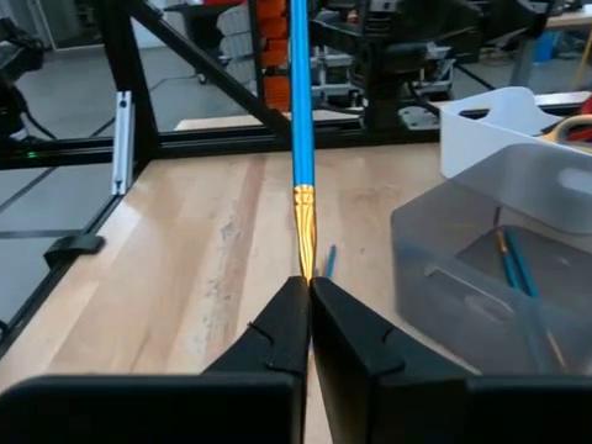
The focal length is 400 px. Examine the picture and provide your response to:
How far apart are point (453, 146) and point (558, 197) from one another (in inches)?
5.25

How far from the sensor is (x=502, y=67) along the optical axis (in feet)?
11.76

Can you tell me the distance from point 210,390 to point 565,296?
36.4cm

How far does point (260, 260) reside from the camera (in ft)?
1.27

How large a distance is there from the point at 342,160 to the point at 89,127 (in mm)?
3515

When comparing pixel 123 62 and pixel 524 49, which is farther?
pixel 524 49

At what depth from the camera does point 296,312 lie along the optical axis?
0.08 m

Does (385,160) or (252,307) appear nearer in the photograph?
(252,307)

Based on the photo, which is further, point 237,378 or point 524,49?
point 524,49

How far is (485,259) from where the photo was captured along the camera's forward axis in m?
0.36

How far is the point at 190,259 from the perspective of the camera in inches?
15.55

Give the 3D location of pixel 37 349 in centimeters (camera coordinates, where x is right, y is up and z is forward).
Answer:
(-20.9, -10.3, 30.4)

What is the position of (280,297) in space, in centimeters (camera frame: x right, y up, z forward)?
(-0.4, -1.7, 9.0)

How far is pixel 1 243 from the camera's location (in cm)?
201.0

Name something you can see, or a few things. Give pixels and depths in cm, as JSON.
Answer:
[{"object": "blue brush", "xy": [301, 111], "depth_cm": 12.3}]

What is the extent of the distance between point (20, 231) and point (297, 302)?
2.55 meters

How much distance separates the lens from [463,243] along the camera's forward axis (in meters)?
0.37

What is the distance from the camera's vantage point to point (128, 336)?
312mm
